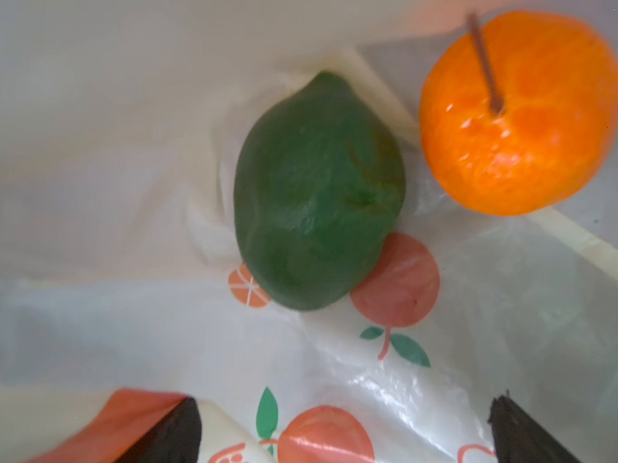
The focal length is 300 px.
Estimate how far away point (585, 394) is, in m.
0.115
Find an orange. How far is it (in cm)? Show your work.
Pixel: (522, 113)
Opposite edges: (484, 45), (570, 196)
Size in the image = √((570 − 484)² + (196 − 45)²) = 174 px
True size ≈ 5.2 cm
Depth = focal length × true size / size in the image = 300 × 5.2 / 174 = 9.0 cm
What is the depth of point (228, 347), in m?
0.184
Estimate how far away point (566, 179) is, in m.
0.092
